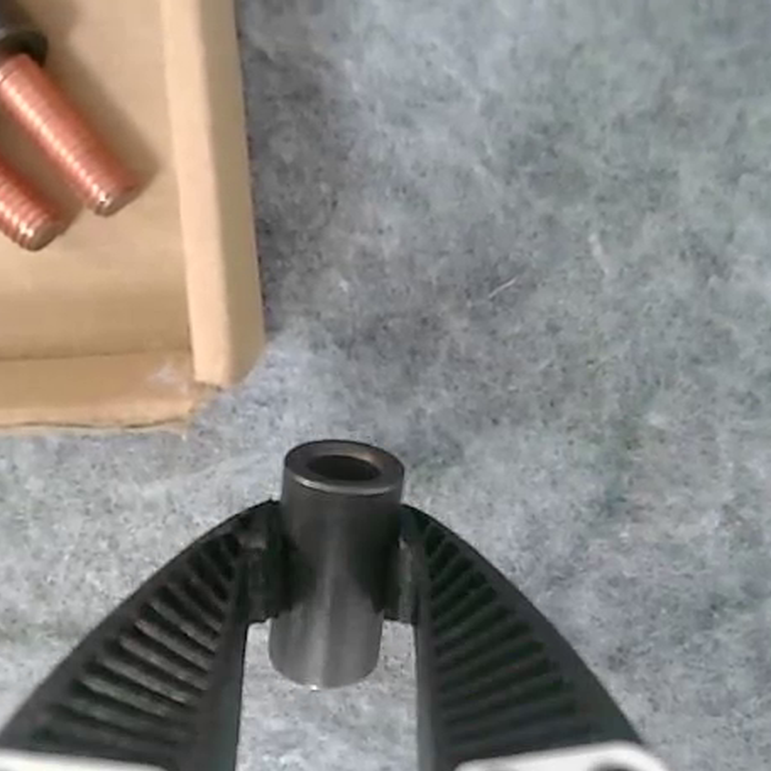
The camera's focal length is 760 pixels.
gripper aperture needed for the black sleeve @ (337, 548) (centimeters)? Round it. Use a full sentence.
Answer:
The real width of the black sleeve @ (337, 548) is roughly 2 cm.
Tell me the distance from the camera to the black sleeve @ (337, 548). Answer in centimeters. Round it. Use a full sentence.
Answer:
The black sleeve @ (337, 548) has a depth from the camera of 12 cm.
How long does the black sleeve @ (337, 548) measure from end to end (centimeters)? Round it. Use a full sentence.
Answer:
The estimated length of the black sleeve @ (337, 548) is 4 cm.
